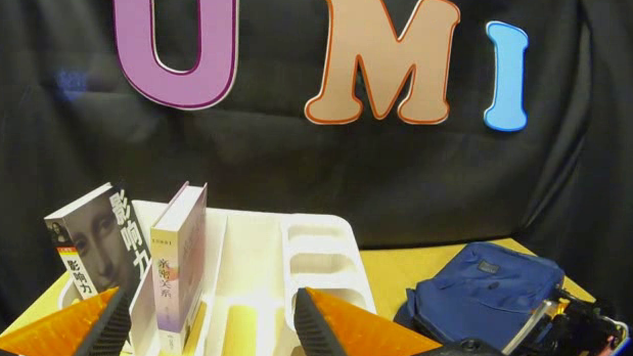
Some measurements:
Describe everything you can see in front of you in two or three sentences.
A yellow table stands in front of a black cloth backdrop with a large purple U, a tan M and a blue I on it. On the left of the table, two books stand in a white plastic organizer with several compartments, and a dark blue bag lies on the right beside some dark clutter. Black and orange gripper fingers show along the bottom edge.
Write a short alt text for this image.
Two books in a white organizer and a blue bag on a yellow table, in front of a black backdrop with big colourful letters.
Checking: how far is point (102, 214) from my camera right now? Tell me briefly.
Approximately 31.5 centimeters.
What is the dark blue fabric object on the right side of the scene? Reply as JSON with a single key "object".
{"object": "bag"}
Okay, point (348, 61) versus point (144, 224): which one's closer to the camera? Tell me briefly.
That's point (144, 224).
Estimate depth: point (139, 32). Tell me briefly.
Its depth is about 43.7 centimeters.
If I'm looking through this camera, how far away is the shelf at (319, 255)? Tell me briefly.
It's roughly 41.4 centimeters from the lens.
